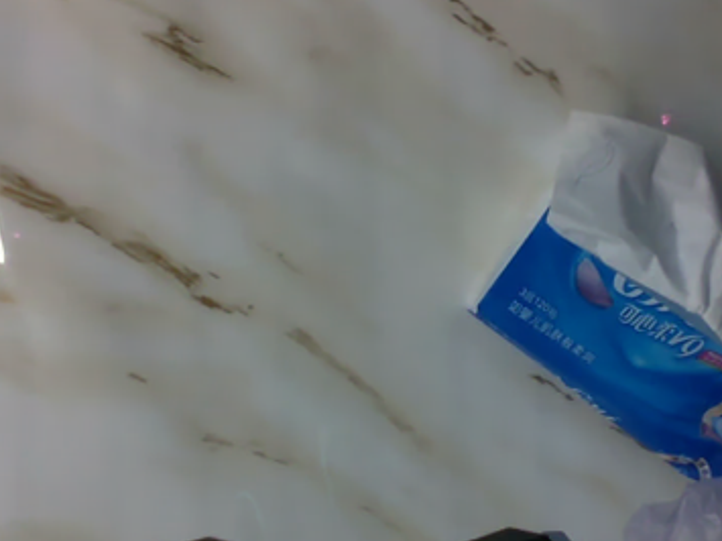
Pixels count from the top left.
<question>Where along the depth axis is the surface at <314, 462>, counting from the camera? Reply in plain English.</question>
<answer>Roughly 42.1 cm from the viewpoint.</answer>
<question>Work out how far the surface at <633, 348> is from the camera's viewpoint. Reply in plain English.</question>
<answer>Depth: 37.3 cm.</answer>
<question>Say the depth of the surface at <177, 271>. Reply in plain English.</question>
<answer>Estimated at 42.2 cm.</answer>
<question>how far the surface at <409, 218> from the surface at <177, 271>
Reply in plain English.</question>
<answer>The distance is about 10.9 cm.</answer>
